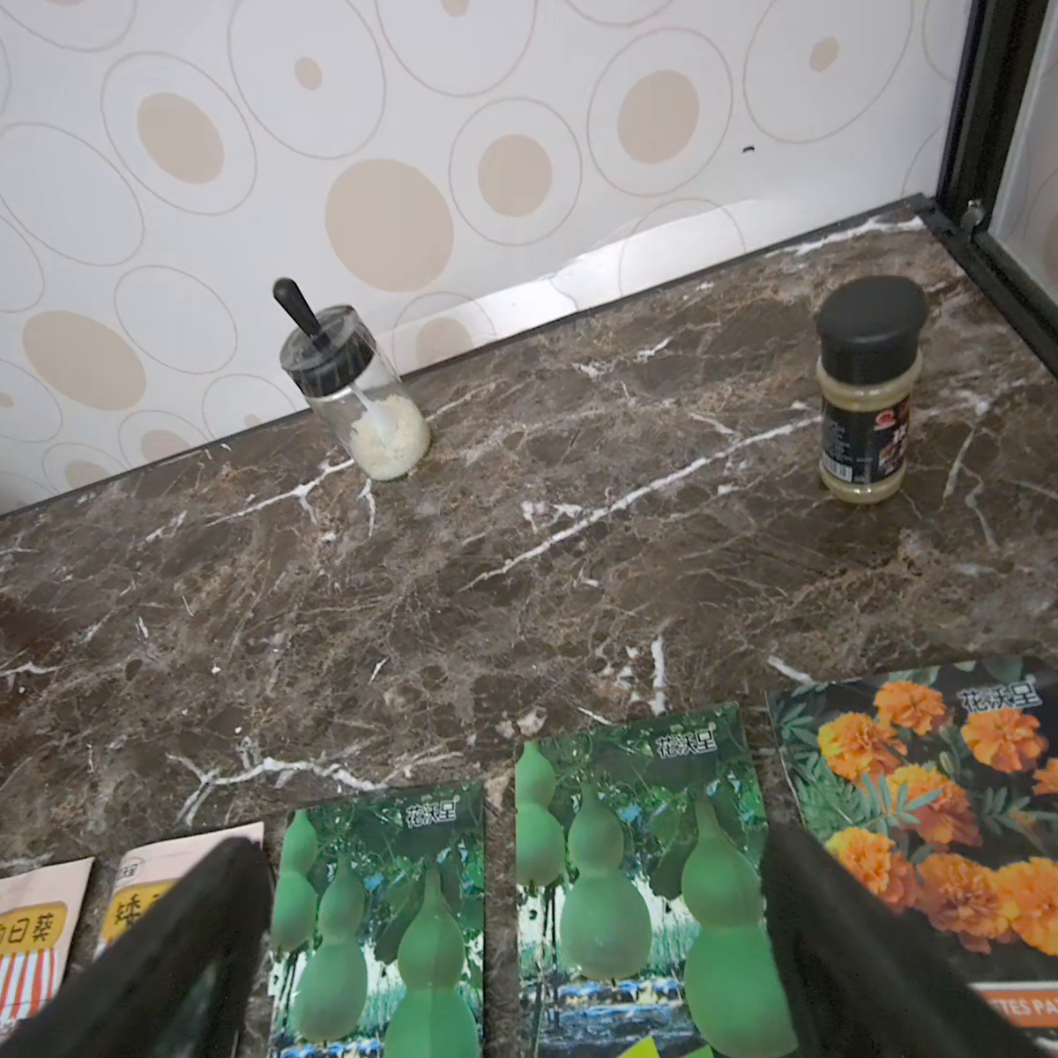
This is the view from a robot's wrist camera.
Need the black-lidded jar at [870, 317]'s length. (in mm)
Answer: 107 millimeters
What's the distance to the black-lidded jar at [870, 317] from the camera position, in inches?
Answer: 9.6 inches
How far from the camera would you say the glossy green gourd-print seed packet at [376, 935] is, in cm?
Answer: 27.8 centimeters
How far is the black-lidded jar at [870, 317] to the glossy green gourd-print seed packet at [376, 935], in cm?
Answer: 33.6 centimeters
